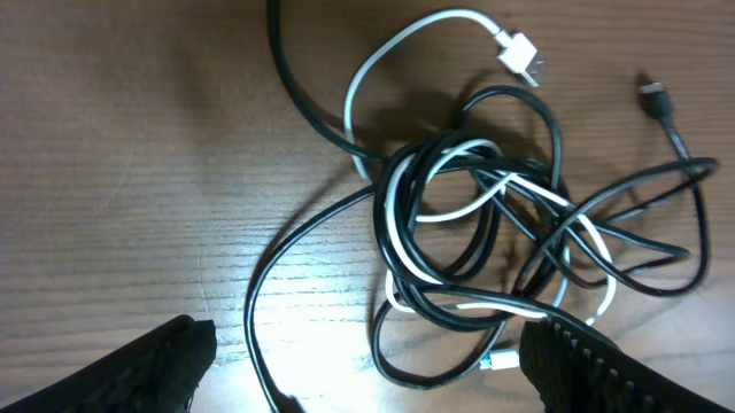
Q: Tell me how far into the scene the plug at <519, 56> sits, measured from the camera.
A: 18.1 cm or so.
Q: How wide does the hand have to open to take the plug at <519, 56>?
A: roughly 1.5 cm
